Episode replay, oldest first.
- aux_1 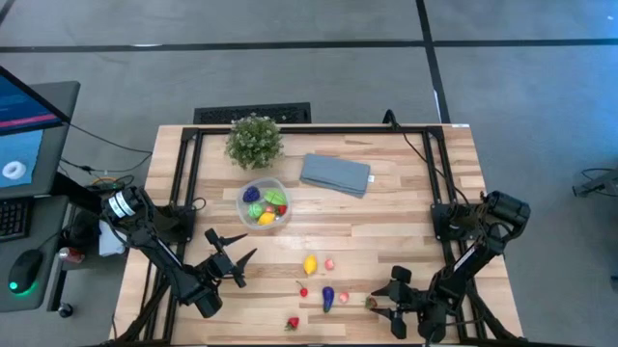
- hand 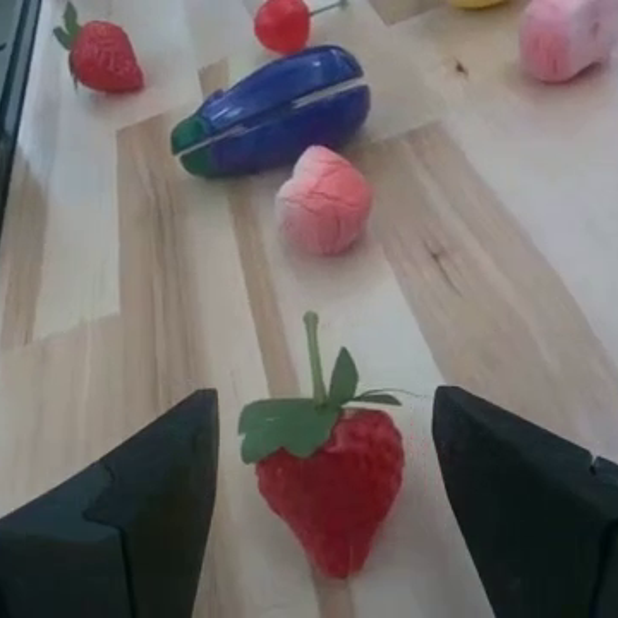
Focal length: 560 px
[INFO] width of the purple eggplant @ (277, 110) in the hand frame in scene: 33 mm
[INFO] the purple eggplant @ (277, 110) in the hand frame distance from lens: 188 mm
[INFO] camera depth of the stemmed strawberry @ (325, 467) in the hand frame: 107 mm
